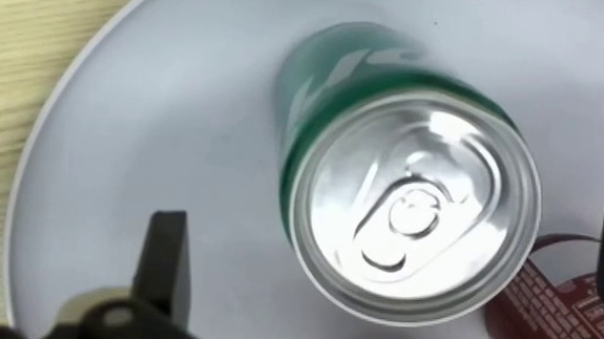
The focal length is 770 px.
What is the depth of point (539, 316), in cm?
24.8
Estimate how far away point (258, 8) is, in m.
0.251
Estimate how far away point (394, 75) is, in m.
0.165
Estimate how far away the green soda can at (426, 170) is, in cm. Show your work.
Actual span ≈ 5.4 cm
Opposite edges: (280, 180), (534, 164)
Span in pixels = sqrt((534 - 280)^2 + (180 - 164)^2) = 255 px
Distance from the camera = focal length * actual span / span in pixels = 770 * 5.4 / 255 = 16.3 cm
